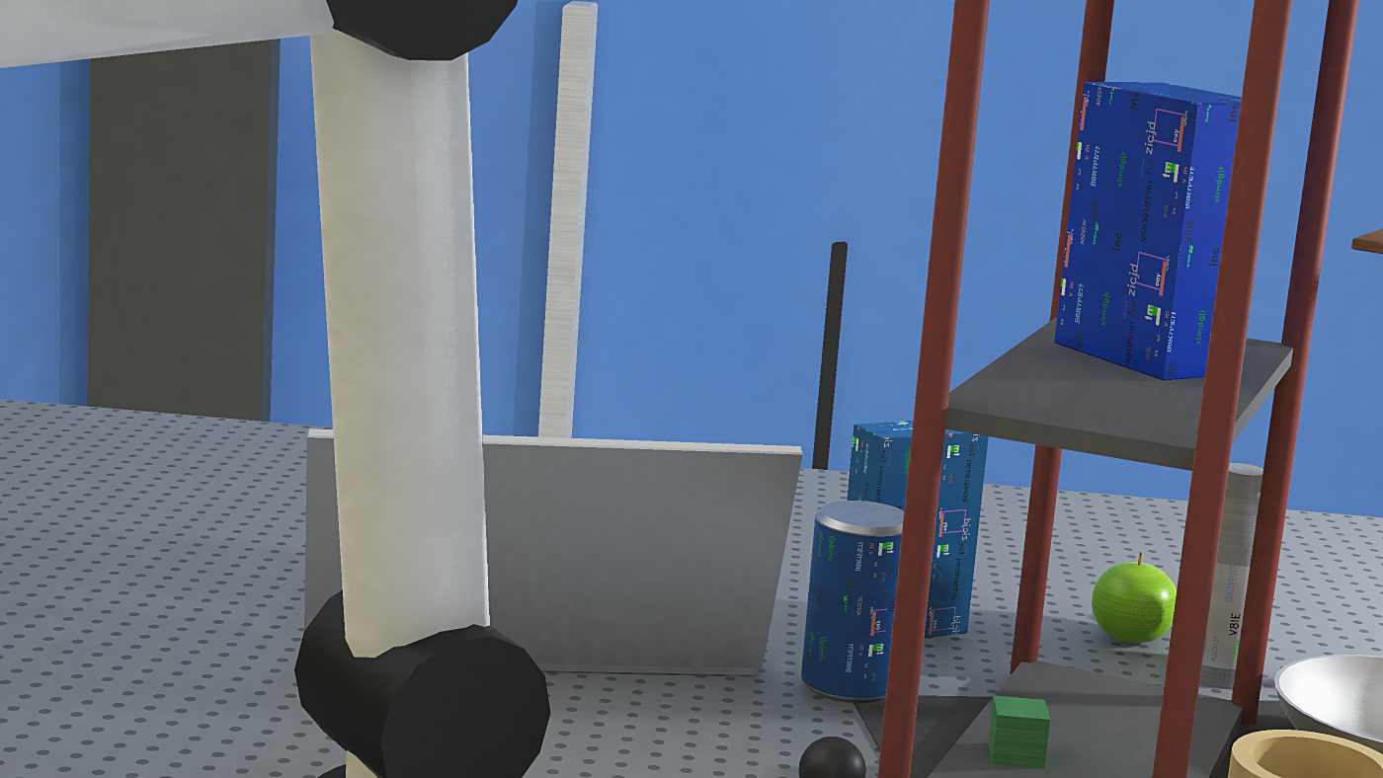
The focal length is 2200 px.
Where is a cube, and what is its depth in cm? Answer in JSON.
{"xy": [1018, 732], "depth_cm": 133.6}
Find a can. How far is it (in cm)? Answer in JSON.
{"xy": [852, 600], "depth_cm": 143.3}
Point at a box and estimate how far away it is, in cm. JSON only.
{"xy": [1147, 225], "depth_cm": 128.7}
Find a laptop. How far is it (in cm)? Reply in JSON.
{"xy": [611, 549], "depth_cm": 140.9}
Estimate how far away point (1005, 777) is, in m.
1.323
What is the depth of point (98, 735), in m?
1.321
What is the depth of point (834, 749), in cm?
128.5
